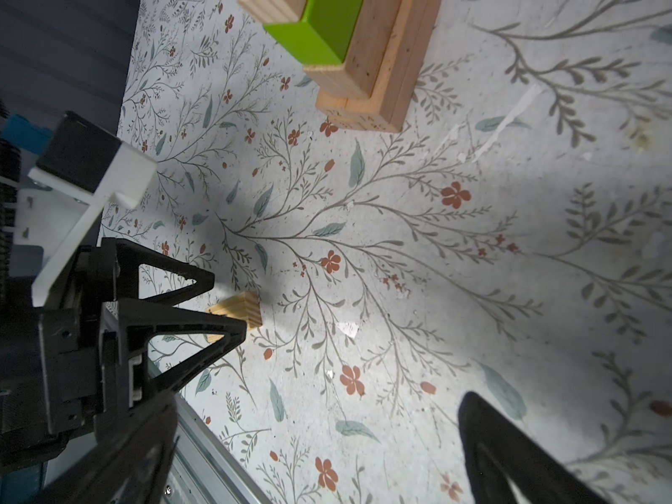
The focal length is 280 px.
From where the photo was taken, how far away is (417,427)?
16.3cm

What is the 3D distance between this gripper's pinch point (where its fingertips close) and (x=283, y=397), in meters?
0.139

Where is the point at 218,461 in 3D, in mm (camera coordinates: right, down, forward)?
(-108, 178, 254)

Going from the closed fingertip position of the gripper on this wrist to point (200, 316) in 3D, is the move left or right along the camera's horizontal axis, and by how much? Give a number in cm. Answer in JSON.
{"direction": "left", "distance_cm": 7.5}

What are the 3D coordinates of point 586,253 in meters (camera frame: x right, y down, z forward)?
(0.108, 0.000, 0.130)

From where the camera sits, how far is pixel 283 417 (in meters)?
0.216

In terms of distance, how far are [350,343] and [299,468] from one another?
97mm

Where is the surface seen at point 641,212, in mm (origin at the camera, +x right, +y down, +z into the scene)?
(123, -15, 122)

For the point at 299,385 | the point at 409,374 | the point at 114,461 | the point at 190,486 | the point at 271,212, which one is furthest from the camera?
the point at 190,486

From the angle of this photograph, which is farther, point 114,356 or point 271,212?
point 271,212

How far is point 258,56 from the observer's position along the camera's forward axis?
26.2cm

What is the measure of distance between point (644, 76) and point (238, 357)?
0.293 metres

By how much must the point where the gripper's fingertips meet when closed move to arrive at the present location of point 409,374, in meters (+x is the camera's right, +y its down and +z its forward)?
(0.049, 0.017, 0.072)

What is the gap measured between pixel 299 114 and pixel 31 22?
0.524 metres

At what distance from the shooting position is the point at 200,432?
271 millimetres

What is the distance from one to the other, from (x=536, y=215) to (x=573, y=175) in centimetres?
2.1

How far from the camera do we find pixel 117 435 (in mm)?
66

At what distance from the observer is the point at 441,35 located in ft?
0.555

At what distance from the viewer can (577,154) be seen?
0.133m

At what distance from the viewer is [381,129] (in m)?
0.181

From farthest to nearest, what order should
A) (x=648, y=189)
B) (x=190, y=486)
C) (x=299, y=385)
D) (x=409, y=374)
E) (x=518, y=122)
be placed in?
(x=190, y=486) > (x=299, y=385) > (x=409, y=374) > (x=518, y=122) > (x=648, y=189)

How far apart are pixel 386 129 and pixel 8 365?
9.29 inches

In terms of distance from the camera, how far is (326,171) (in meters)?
0.209

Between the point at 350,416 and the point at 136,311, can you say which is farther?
the point at 350,416

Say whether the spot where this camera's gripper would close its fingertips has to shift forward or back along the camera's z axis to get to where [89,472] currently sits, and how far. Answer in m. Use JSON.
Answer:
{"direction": "back", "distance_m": 0.038}

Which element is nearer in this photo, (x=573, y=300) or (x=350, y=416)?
(x=573, y=300)

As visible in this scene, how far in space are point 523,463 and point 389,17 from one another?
0.594 ft
